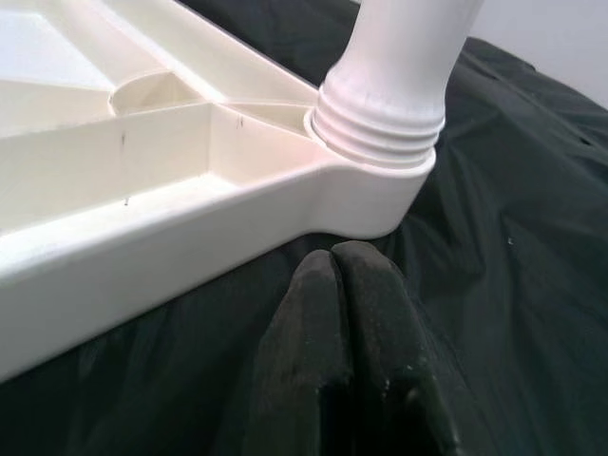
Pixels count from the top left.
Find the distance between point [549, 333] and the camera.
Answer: 15.1 centimeters
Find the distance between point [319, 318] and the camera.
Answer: 6.4 centimeters
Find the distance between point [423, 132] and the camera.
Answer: 14.1 centimeters
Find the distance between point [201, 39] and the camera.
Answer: 21.9 centimeters
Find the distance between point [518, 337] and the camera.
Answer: 14.7 centimeters
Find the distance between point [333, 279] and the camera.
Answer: 7.4 centimeters
